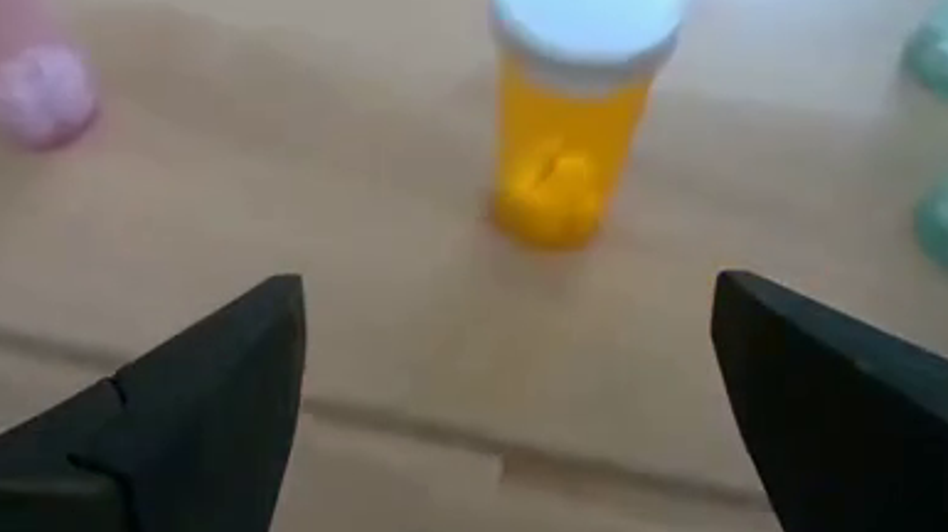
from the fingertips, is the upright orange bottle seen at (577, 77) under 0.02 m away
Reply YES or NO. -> NO
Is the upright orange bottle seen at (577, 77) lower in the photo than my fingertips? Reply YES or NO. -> NO
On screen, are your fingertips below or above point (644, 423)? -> above
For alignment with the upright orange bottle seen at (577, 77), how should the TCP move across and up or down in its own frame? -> 0.006 m right, 0.030 m up
